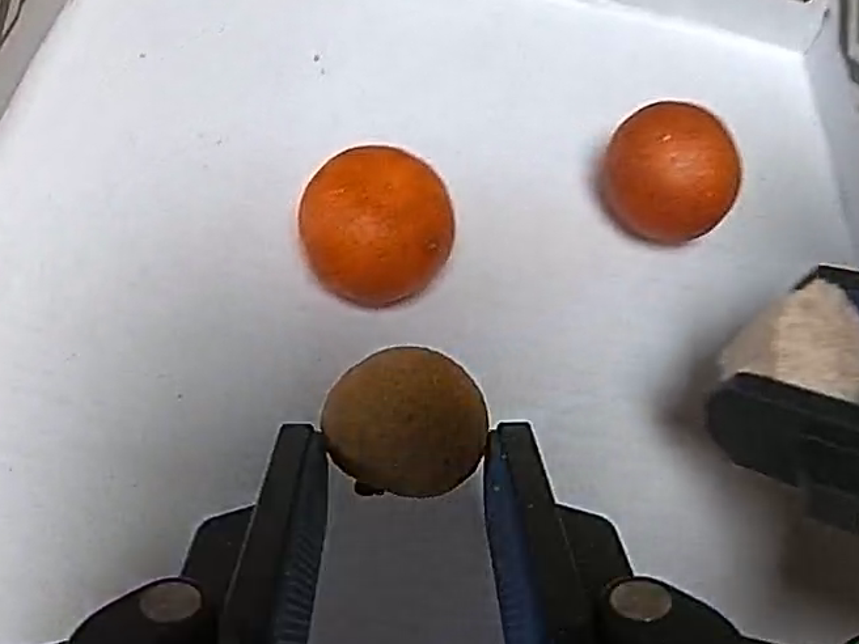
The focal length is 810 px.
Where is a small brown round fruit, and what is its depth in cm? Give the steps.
Position in the image: (409, 424)
Opposite edges: (321, 422), (487, 422)
Apparent span = 487 − 321 = 166 px
Real span ≈ 2.5 cm
Distance = focal length × real span ÷ apparent span = 810 × 2.5 ÷ 166 = 12.2 cm
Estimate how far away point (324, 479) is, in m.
0.114
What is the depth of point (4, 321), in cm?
15.3
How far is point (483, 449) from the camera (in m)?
0.120
